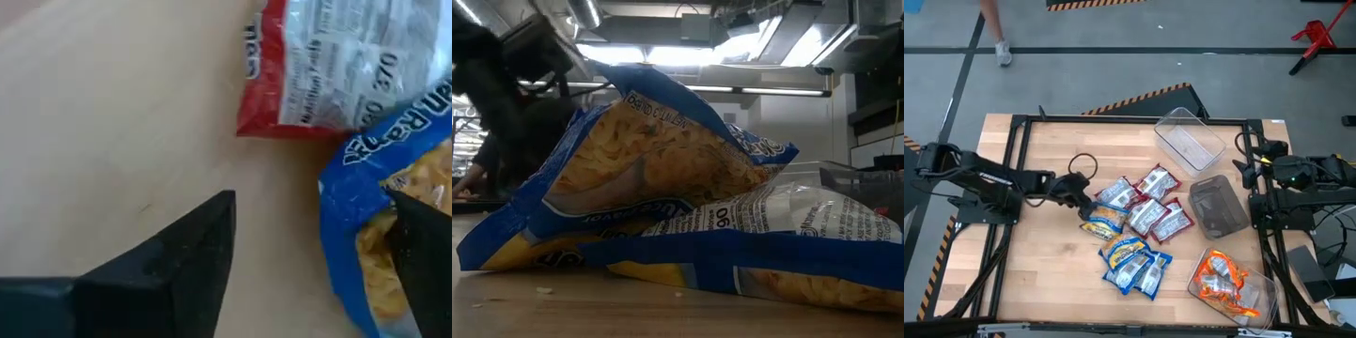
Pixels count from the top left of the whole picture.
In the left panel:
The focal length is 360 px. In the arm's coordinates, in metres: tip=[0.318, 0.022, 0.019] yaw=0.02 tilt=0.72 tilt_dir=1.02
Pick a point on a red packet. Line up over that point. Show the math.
Red packet: at (363, 37)
Going straight down, the gripper lands at: (269, 209)
Offset right in the picture: about 0.014 m
Offset up in the picture: about 0.053 m
Picture right, in the arm's axes = (cos(yaw), sin(yaw)) = (cos(0.02), sin(0.02)) = (1.000, 0.020)
Picture up, in the arm's axes = (-sin(yaw), cos(yaw)) = (-0.020, 1.000)
Move = offset right * picture right + offset up * picture up = 0.014 * (1.000, 0.020) + 0.053 * (-0.020, 1.000) = (0.013, 0.053) m
New position = tip + move = (0.318, 0.022) + (0.013, 0.053) = (0.331, 0.075) m
Distance to move = sqrt(0.013^2 + 0.053^2) = 0.055 m
Lined up to begin with (within 0.02 m)? 0.055 >= 0.02, so no
